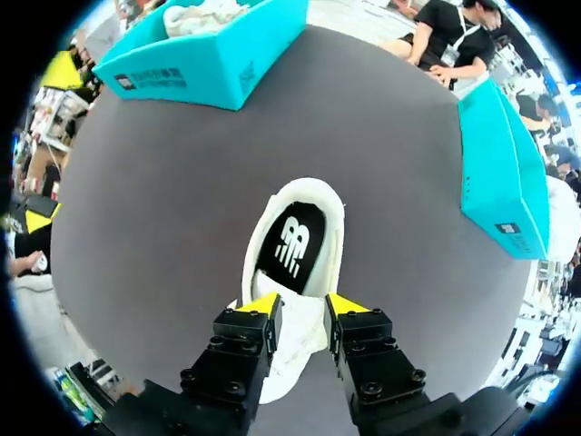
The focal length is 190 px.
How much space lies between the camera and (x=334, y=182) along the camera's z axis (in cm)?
24.5

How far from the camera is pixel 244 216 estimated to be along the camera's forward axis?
232 mm

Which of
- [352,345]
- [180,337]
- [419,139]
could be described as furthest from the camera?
[419,139]

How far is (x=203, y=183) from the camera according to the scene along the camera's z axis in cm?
22.9

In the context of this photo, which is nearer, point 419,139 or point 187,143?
point 187,143

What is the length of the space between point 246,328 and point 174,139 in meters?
0.294

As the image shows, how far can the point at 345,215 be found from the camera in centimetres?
24.4

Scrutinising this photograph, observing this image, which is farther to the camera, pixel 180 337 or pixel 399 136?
pixel 399 136

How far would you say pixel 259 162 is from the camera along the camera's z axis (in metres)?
0.237

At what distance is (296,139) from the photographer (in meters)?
0.244

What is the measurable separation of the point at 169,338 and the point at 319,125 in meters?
0.402

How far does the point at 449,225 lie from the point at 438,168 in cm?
10.2

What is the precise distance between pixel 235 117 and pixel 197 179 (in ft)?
0.347

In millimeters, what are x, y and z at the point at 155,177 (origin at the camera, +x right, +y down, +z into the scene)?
(-225, -70, 221)

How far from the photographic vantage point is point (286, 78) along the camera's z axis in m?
0.249

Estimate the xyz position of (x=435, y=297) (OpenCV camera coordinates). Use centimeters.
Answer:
(22.5, 12.6, 25.2)

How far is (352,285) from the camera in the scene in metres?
0.240

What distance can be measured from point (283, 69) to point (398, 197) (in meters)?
0.286

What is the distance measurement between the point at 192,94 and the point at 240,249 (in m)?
0.246

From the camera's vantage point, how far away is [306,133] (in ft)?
0.806

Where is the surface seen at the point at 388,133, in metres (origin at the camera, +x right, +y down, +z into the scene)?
(0.134, -0.142, 0.259)

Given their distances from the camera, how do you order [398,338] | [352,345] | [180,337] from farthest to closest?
[398,338]
[180,337]
[352,345]

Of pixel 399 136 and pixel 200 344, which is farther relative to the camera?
pixel 399 136
